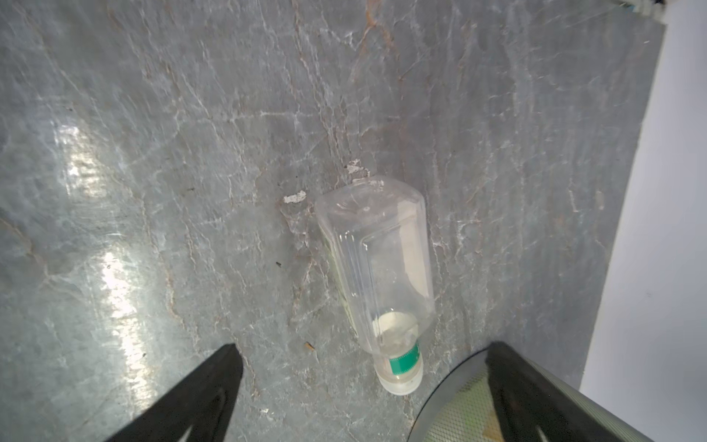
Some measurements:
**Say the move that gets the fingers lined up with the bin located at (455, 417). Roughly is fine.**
right 0.10 m; down 0.19 m

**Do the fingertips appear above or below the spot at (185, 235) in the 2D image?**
below

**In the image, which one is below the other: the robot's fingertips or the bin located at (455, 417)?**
the bin located at (455, 417)

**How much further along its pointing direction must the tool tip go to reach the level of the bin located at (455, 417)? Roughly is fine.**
0.08 m

